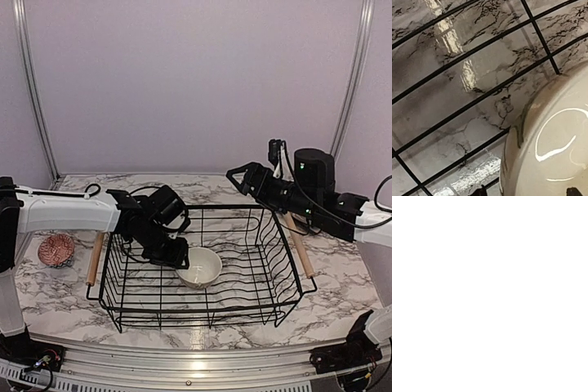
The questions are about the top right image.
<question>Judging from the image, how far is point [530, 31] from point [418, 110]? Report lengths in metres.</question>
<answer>About 0.098 m.</answer>
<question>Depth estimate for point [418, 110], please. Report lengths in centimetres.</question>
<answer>About 14.2 cm.</answer>
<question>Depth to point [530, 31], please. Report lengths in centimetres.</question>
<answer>About 14.8 cm.</answer>
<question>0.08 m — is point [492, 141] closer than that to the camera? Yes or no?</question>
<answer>No.</answer>
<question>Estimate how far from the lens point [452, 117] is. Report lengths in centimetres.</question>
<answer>About 14.7 cm.</answer>
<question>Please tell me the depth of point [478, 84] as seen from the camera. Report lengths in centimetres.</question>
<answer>About 14.7 cm.</answer>
